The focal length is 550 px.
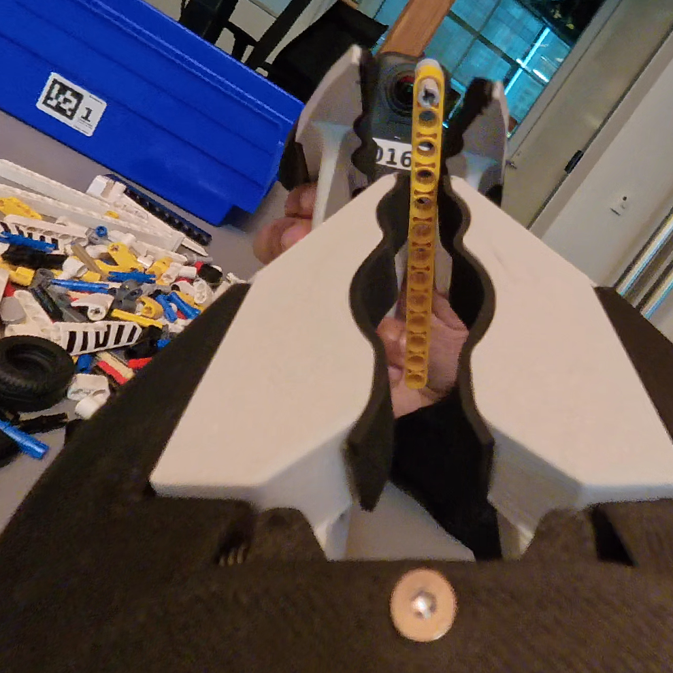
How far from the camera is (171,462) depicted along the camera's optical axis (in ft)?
0.25

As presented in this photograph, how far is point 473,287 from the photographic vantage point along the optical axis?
0.323 feet

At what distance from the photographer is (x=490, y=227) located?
0.341 ft

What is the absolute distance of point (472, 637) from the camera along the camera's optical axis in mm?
53

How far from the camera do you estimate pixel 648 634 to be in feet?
0.16

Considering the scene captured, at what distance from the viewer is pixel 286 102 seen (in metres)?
0.58

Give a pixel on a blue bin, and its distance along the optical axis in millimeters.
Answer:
(62,31), 386 millimeters

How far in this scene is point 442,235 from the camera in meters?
0.13

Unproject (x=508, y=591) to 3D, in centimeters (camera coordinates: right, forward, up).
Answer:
(1.7, 5.5, -2.3)

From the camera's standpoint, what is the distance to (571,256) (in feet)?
10.19
